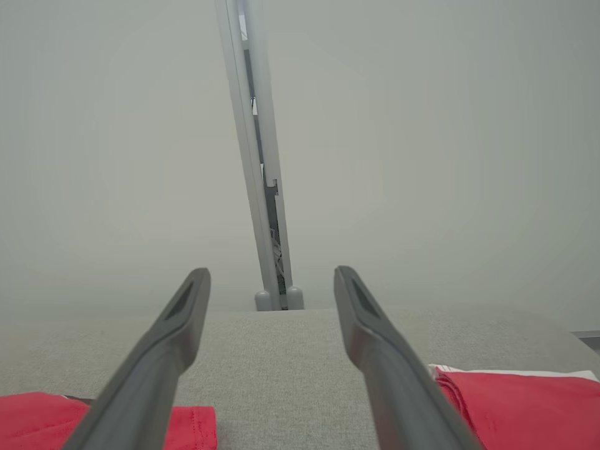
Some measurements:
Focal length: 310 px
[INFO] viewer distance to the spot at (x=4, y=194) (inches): 25.3
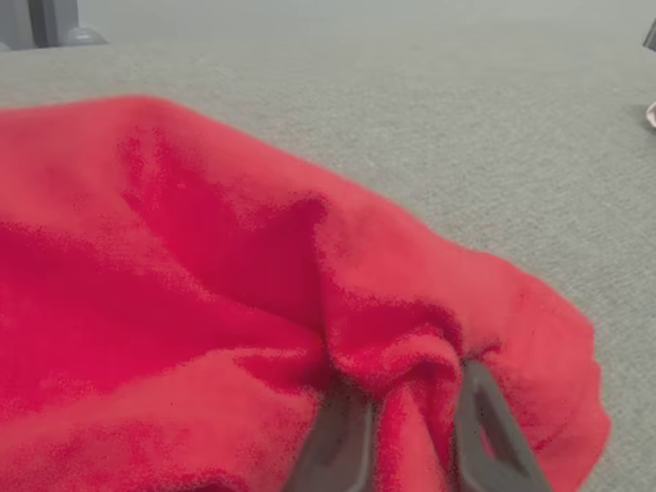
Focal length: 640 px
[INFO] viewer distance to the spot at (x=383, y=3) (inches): 30.2
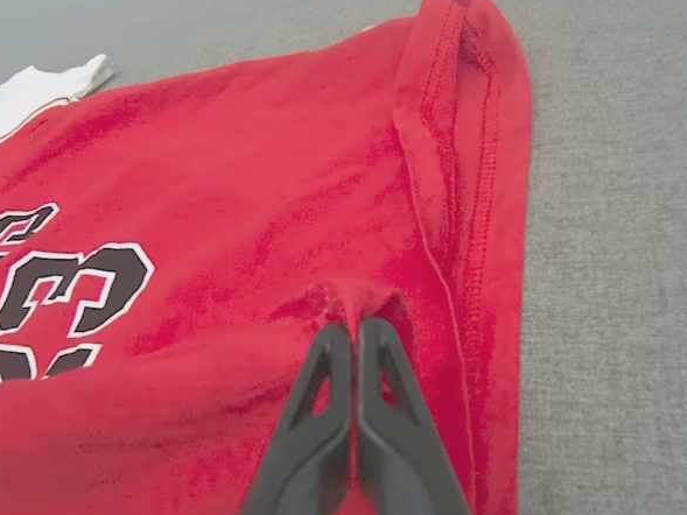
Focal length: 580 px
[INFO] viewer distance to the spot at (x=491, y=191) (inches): 7.6
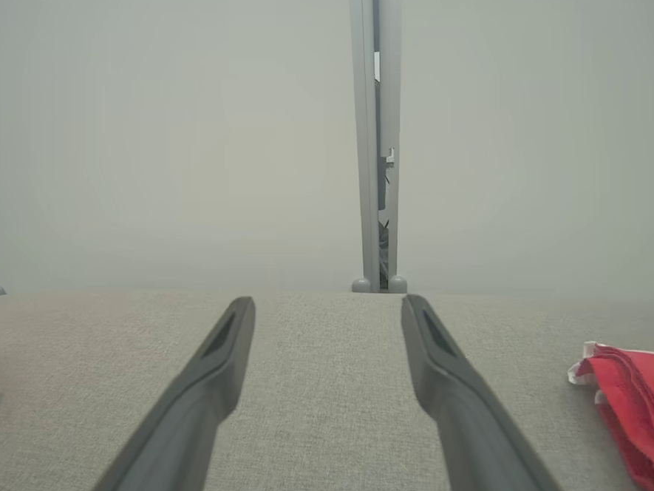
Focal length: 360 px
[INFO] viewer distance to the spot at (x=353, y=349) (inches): 14.1
